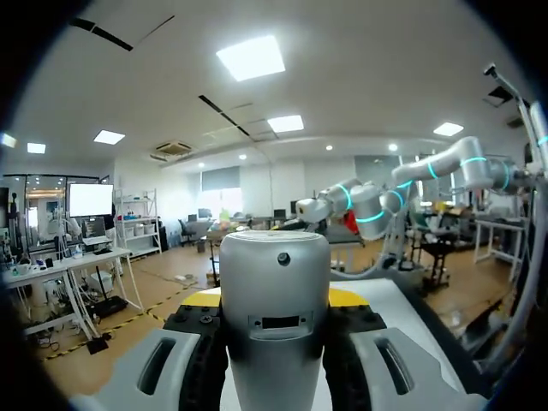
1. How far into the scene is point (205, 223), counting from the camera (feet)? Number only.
16.9
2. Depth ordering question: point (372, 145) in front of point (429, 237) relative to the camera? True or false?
false
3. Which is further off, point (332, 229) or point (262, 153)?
point (262, 153)
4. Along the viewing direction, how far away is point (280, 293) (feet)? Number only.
0.2
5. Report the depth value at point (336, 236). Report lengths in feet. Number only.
5.9
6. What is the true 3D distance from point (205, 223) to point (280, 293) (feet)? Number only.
18.2
